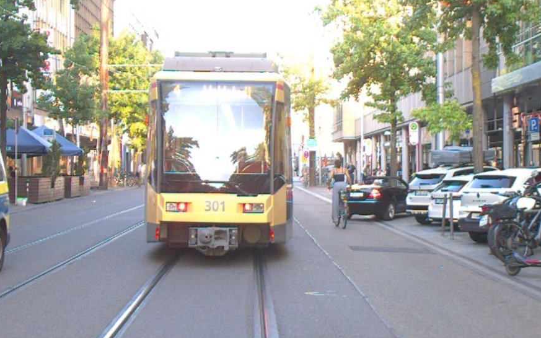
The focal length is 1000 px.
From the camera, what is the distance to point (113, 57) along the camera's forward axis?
226ft

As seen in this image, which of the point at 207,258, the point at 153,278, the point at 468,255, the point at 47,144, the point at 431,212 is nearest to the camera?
the point at 153,278

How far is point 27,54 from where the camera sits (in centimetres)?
3885

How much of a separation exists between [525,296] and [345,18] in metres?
27.7

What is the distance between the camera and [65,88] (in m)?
54.2

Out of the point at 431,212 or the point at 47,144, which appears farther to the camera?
the point at 47,144

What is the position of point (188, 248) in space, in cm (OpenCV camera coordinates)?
(-145, 134, 1778)

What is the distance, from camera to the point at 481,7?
24185 mm

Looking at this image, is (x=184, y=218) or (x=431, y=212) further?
(x=431, y=212)

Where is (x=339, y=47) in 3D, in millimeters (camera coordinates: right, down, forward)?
(2642, -4418, 38223)

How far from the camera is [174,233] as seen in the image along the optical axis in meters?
16.3

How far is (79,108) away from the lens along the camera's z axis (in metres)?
55.2

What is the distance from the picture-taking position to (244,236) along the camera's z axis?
1608 centimetres

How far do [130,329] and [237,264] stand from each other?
6.36 m

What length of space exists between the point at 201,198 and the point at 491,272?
4850mm

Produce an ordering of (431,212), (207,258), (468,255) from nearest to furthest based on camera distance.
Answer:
(207,258) → (468,255) → (431,212)

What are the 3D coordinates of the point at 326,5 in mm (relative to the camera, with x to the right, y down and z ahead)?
(2238, -6206, 39679)

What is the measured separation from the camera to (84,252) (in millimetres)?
18437

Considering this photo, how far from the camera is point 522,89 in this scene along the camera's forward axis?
114ft

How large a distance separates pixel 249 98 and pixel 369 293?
4.66 metres

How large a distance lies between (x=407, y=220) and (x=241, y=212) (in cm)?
1673

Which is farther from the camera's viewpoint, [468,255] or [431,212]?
[431,212]

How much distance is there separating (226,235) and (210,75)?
262cm
